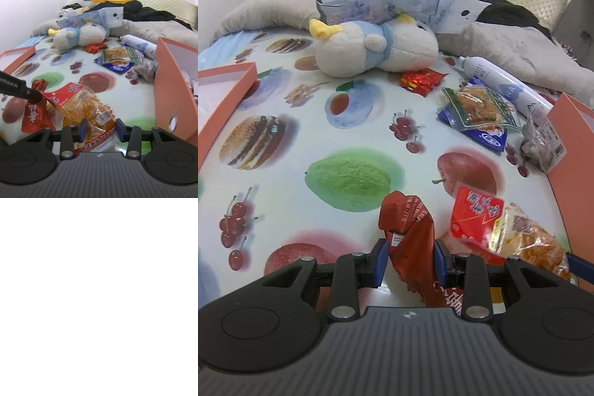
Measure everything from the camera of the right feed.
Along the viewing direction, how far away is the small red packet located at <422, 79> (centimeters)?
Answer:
About 35.6 cm from the camera.
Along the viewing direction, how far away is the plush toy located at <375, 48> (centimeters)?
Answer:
About 29.2 cm from the camera.
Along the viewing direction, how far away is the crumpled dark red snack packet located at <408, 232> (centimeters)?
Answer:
About 15.5 cm from the camera.
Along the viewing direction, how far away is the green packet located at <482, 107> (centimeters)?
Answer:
About 34.2 cm from the camera.
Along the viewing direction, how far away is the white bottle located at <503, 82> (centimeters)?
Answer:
About 38.4 cm from the camera.
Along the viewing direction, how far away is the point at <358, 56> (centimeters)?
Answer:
About 29.4 cm from the camera.
